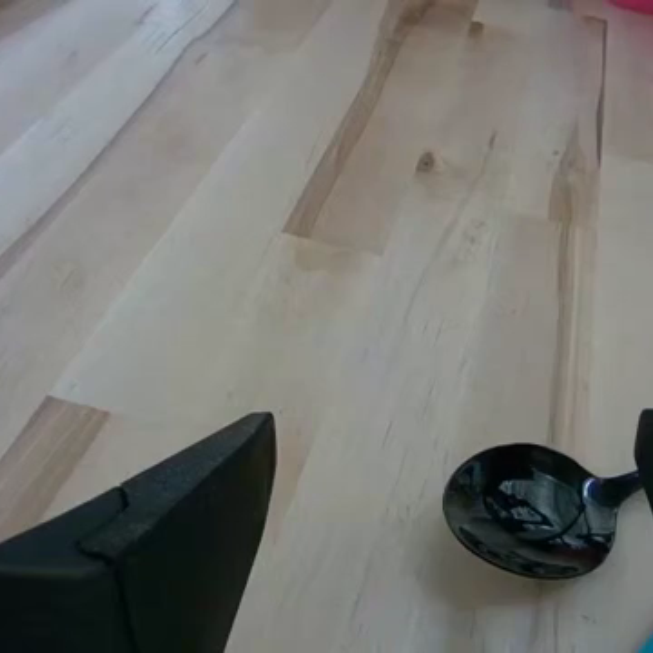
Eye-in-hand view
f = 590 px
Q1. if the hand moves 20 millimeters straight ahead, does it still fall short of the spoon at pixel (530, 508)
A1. yes

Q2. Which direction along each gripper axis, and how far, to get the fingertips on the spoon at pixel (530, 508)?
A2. 24 millimeters to the right; 43 millimeters down; 36 millimeters forward

